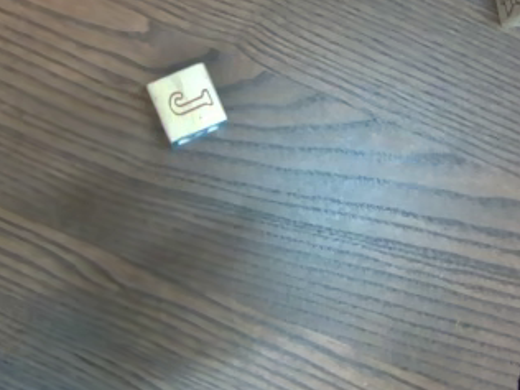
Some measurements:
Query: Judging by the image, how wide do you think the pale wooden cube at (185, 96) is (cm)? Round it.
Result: Best guess: 3 cm.
